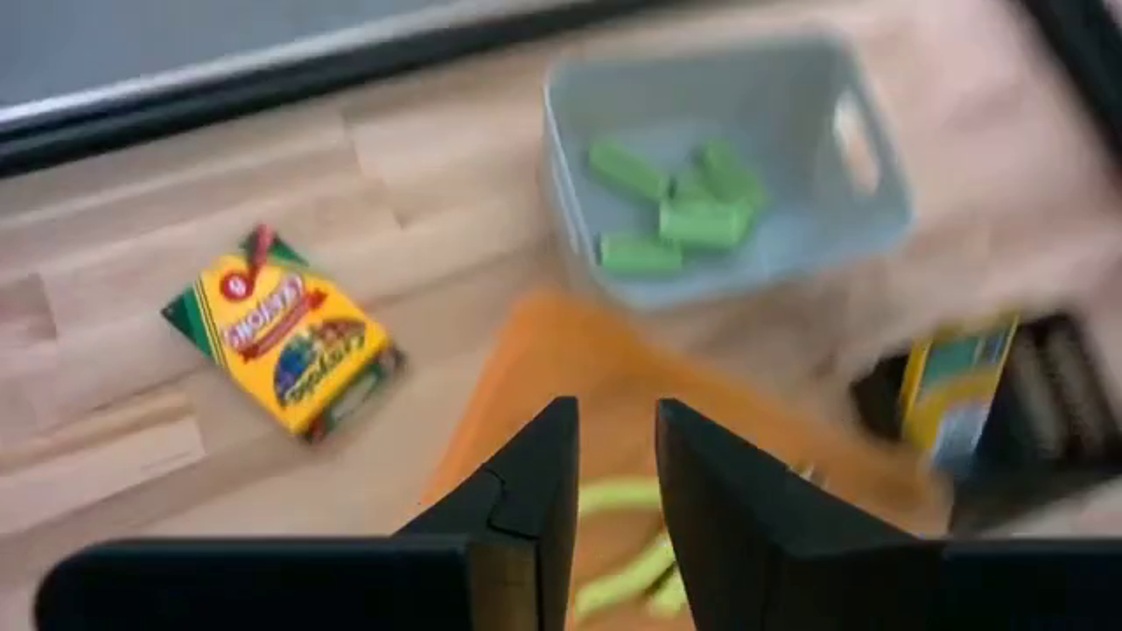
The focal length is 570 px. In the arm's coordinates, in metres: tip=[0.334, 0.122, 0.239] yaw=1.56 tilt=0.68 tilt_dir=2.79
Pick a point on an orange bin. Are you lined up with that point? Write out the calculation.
Orange bin: at (570, 351)
Going straight down, the gripper lands at: (478, 464)
Error right in the picture ~ 0.053 m
Error up in the picture ~ 0.070 m
Picture right, in the arm's axes = (cos(yaw), sin(yaw)) = (cos(1.56), sin(1.56)) = (0.011, 1.000)
Picture up, in the arm's axes = (-sin(yaw), cos(yaw)) = (-1.000, 0.011)
Move = error right * picture right + error up * picture up = 0.053 * (0.011, 1.000) + 0.070 * (-1.000, 0.011) = (-0.069, 0.054) m
Target = tip + move = (0.334, 0.122) + (-0.069, 0.054) = (0.265, 0.176) m
Length of the move = sqrt((-0.069)**2 + 0.054**2) = 0.088 m
Lined up (within 0.02 m)? 0.088 >= 0.02, so no
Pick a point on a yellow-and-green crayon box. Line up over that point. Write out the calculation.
Yellow-and-green crayon box: at (267, 316)
Going straight down, the gripper lands at: (478, 464)
Error right in the picture ~ -0.120 m
Error up in the picture ~ 0.076 m
Picture right, in the arm's axes = (cos(yaw), sin(yaw)) = (cos(1.56), sin(1.56)) = (0.011, 1.000)
Picture up, in the arm's axes = (-sin(yaw), cos(yaw)) = (-1.000, 0.011)
Move = error right * picture right + error up * picture up = -0.120 * (0.011, 1.000) + 0.076 * (-1.000, 0.011) = (-0.077, -0.119) m
Target = tip + move = (0.334, 0.122) + (-0.077, -0.119) = (0.257, 0.003) m
Length of the move = sqrt((-0.077)**2 + (-0.119)**2) = 0.142 m
Lined up before the move (within 0.02 m)? 0.142 >= 0.02, so no
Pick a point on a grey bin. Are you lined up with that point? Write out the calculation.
Grey bin: at (761, 95)
Going straight down, the gripper lands at: (478, 464)
Error right in the picture ~ 0.174 m
Error up in the picture ~ 0.244 m
Picture right, in the arm's axes = (cos(yaw), sin(yaw)) = (cos(1.56), sin(1.56)) = (0.011, 1.000)
Picture up, in the arm's axes = (-sin(yaw), cos(yaw)) = (-1.000, 0.011)
Move = error right * picture right + error up * picture up = 0.174 * (0.011, 1.000) + 0.244 * (-1.000, 0.011) = (-0.242, 0.177) m
Target = tip + move = (0.334, 0.122) + (-0.242, 0.177) = (0.092, 0.299) m
Length of the move = sqrt((-0.242)**2 + 0.177**2) = 0.300 m
Lined up (within 0.02 m)? 0.300 >= 0.02, so no
